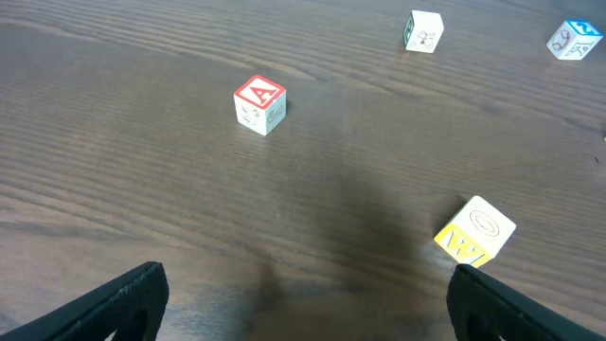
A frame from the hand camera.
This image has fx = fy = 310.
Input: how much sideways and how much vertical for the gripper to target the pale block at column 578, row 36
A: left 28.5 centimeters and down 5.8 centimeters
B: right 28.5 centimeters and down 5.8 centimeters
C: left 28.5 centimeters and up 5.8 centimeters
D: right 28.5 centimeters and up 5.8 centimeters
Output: D
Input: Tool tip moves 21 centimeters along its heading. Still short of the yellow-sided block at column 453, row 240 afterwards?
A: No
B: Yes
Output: A
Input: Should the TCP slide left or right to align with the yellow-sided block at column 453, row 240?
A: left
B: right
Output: B
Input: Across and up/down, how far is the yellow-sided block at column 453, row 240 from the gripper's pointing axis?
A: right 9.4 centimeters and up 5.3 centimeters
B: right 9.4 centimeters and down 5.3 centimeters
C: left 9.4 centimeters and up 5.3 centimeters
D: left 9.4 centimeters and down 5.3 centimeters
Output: B
